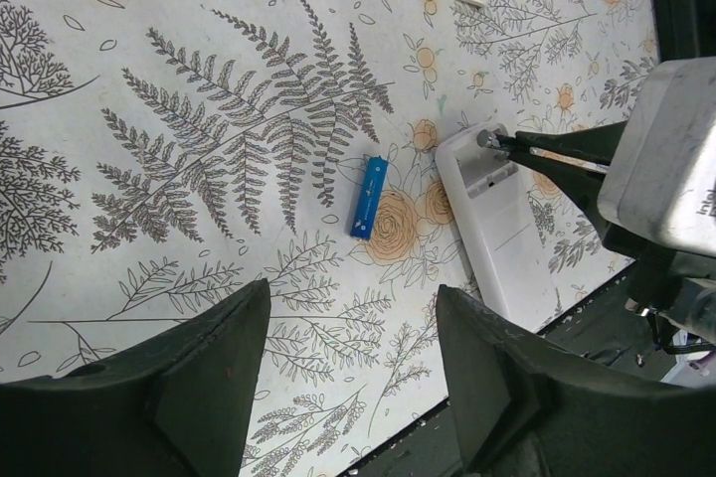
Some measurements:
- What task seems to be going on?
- A robot seems to be putting batteries into a white device or taking them out.
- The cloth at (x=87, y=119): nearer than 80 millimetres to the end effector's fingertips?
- No.
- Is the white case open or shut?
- Open at one end
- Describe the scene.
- A surface printed with dark fern-like leaves and orange flowers holds a small blue cylinder and a white case with an open compartment. Two dark gripper fingers are in the foreground, and another robot gripper reaches in from the right over the white case.
